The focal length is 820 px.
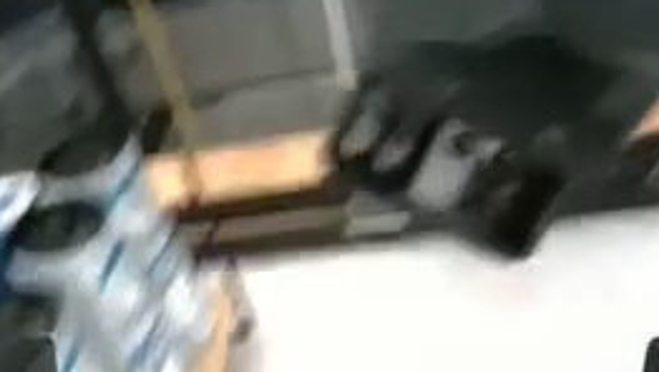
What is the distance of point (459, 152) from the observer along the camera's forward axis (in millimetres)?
189

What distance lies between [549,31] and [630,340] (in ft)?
1.290

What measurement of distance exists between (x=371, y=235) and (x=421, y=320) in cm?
10.3

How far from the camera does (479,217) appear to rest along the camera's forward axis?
198mm

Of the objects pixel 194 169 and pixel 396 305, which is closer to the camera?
pixel 396 305

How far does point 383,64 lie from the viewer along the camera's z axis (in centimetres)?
18.3

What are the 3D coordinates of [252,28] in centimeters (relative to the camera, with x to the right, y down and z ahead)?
(-28.1, -56.2, 295.1)

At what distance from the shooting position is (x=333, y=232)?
25.66 inches

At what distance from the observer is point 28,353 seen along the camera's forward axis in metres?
0.096

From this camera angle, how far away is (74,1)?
2.154 metres

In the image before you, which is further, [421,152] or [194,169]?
[194,169]

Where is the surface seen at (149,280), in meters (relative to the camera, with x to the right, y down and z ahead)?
(-0.100, 0.053, 0.444)

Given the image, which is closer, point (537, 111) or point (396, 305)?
point (537, 111)

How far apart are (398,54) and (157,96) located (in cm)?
254.0

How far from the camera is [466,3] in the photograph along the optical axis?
171 millimetres

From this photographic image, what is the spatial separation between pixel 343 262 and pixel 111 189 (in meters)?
0.245

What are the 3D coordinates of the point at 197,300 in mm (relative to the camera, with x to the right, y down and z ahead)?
(-84, 72, 506)

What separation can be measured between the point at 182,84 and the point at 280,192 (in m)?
2.085

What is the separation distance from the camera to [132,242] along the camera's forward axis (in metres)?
0.424

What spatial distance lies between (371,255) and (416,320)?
0.273 feet

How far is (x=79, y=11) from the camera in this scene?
85.57 inches

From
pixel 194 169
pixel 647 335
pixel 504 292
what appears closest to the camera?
pixel 647 335

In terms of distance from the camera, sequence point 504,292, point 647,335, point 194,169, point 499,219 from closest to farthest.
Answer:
point 499,219 → point 647,335 → point 504,292 → point 194,169
